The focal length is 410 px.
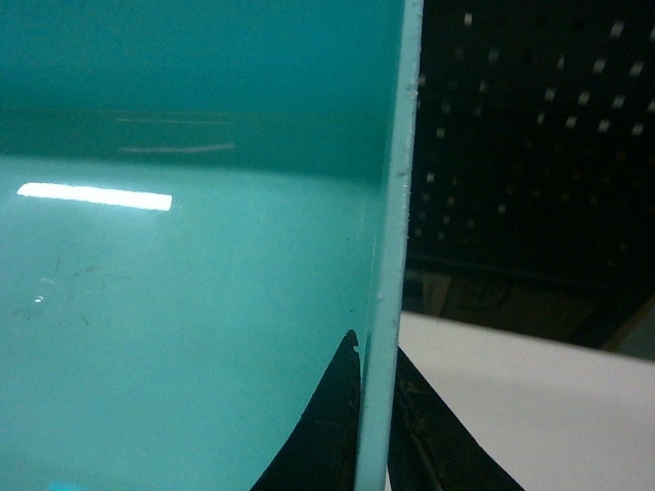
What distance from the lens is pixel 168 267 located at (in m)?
0.183

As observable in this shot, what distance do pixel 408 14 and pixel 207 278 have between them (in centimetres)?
13.7

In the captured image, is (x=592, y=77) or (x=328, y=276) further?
(x=592, y=77)

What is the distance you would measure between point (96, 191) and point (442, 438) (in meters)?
0.199

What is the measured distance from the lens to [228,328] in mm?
171

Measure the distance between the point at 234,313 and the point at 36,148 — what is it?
145 mm

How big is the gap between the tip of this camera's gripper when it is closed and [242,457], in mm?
88

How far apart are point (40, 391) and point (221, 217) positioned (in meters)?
0.105

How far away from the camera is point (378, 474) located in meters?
0.066

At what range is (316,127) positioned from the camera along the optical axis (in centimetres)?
19.4

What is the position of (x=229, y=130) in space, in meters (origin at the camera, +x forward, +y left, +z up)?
(0.200, 0.052, 0.061)

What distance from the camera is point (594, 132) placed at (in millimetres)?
510

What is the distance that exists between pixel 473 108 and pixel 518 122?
0.257 feet

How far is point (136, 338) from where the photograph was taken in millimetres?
174

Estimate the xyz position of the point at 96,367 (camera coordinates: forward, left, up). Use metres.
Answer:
(0.172, 0.101, -0.048)

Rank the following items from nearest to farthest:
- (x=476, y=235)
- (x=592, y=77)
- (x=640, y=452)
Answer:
(x=640, y=452) < (x=592, y=77) < (x=476, y=235)

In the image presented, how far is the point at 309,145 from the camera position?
0.192 metres

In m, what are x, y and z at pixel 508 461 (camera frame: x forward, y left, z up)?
(0.298, -0.127, -0.153)

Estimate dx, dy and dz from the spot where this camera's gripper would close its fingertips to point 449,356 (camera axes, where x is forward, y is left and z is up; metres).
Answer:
(0.260, -0.092, -0.068)

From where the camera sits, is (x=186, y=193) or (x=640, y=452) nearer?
(x=186, y=193)

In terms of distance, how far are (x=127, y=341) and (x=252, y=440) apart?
69mm

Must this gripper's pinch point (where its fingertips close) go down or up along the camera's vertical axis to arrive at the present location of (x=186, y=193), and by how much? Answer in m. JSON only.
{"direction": "up", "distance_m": 0.051}

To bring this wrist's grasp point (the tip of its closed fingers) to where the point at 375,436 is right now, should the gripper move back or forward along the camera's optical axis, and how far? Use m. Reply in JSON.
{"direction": "back", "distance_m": 0.030}

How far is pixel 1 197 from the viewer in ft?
0.670

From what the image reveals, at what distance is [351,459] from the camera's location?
0.210ft

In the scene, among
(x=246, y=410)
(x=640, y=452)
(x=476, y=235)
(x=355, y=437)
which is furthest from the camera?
(x=476, y=235)

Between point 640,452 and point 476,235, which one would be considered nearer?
point 640,452
